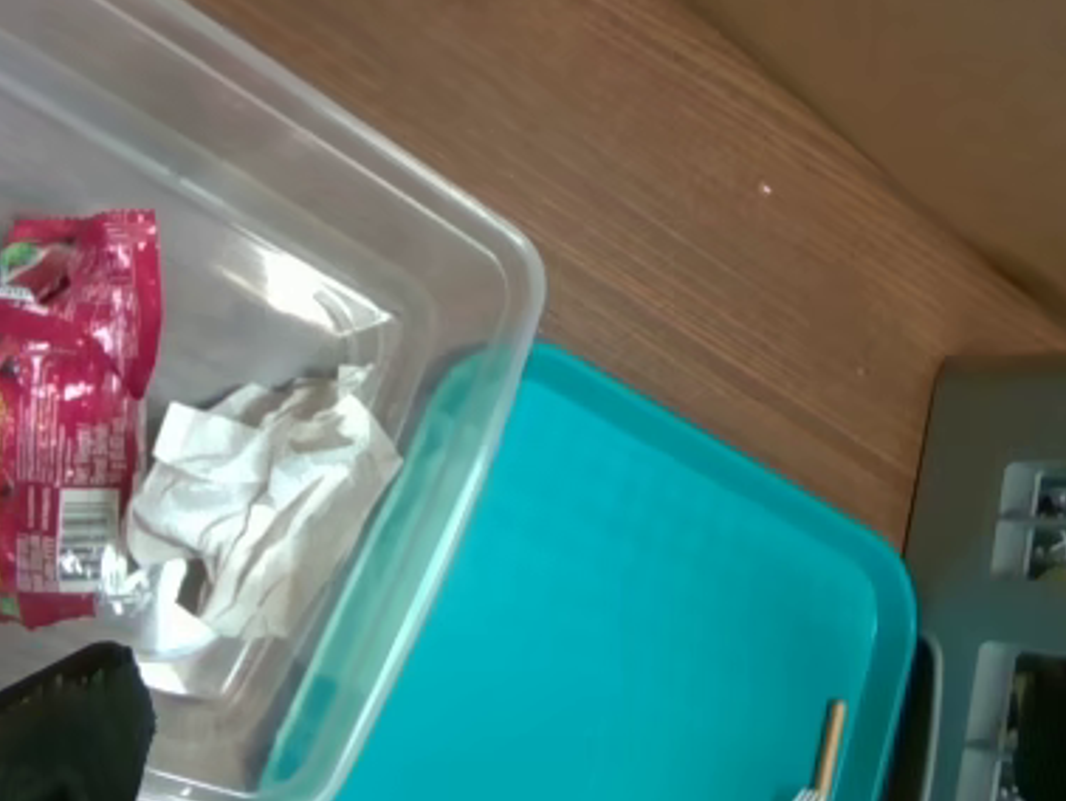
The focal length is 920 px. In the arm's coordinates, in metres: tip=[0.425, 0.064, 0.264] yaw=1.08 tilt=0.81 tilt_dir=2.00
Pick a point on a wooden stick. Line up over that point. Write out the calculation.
Wooden stick: at (838, 706)
Going straight down, the gripper lands at: (182, 565)
Error right in the picture ≈ 0.322 m
Error up in the picture ≈ -0.077 m
Picture right, in the arm's axes = (cos(yaw), sin(yaw)) = (cos(1.08), sin(1.08)) = (0.471, 0.882)
Picture up, in the arm's axes = (-sin(yaw), cos(yaw)) = (-0.882, 0.471)
Move = error right · picture right + error up · picture up = 0.322 · (0.471, 0.882) + (-0.077) · (-0.882, 0.471) = (0.220, 0.248) m
Target = tip + move = (0.425, 0.064) + (0.220, 0.248) = (0.645, 0.312) m
Distance to move = √(0.220² + 0.248²) = 0.332 m
Lined up before moving (within 0.02 m)? 0.332 ≥ 0.02, so no
